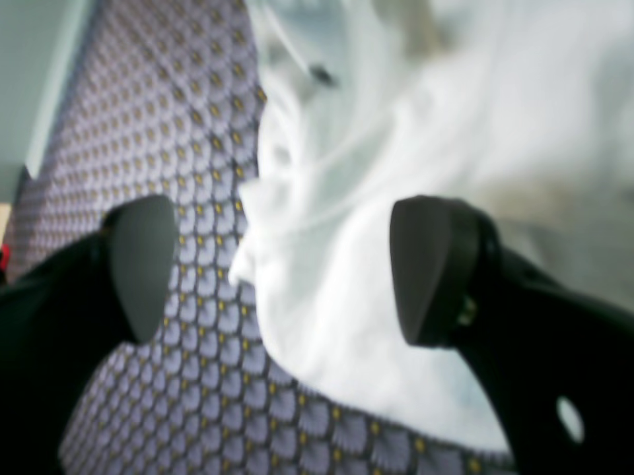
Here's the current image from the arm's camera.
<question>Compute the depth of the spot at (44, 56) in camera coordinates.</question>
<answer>~518 millimeters</answer>
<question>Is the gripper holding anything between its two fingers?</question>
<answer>No, the gripper does not appear to be holding anything between its fingers.</answer>
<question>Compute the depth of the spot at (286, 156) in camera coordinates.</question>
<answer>~235 millimeters</answer>
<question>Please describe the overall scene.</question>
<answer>Two dark gripper fingers extend into view from the left and right sides. Beyond them, a piece of white fabric lies on a dark surface covered in a repeating pattern with light markings. A pale object edge and a small patch of red are visible along the left side.</answer>
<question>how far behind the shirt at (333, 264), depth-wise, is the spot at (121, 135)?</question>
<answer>~176 millimeters</answer>
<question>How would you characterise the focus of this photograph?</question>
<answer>The photograph is noticeably blurred, with fine details appearing soft.</answer>
